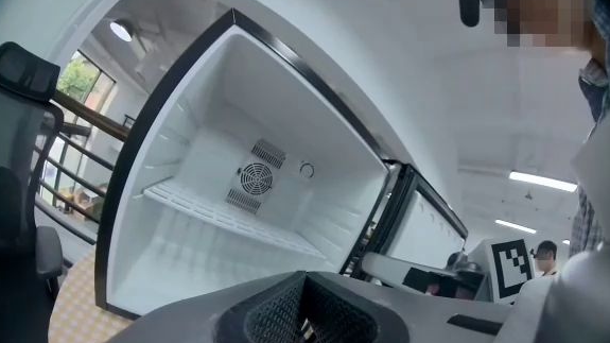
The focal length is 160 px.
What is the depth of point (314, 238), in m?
0.398
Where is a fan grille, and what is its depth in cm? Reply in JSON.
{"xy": [257, 176], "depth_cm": 39.2}
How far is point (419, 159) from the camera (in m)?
1.791
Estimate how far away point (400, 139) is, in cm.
153.0
